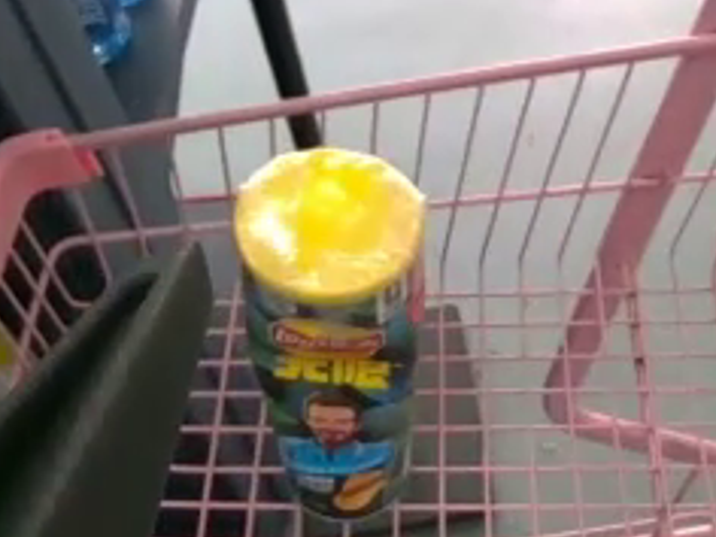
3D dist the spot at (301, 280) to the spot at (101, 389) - 21.8 cm
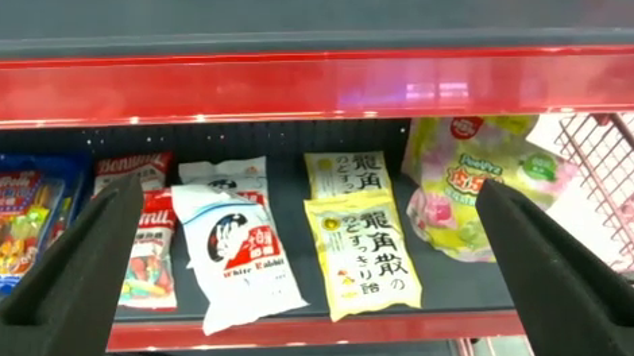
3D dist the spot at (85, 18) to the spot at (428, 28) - 18.2 cm
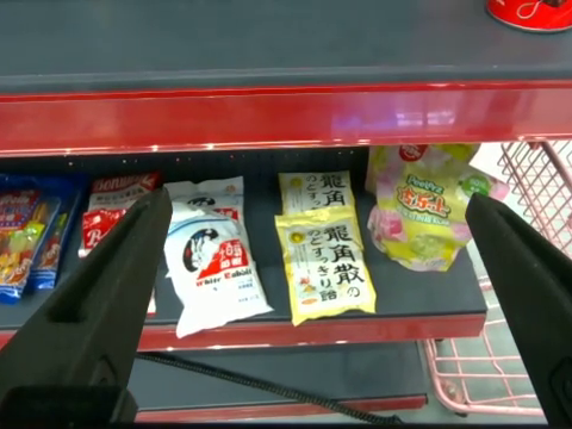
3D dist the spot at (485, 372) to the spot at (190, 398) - 57.0 cm
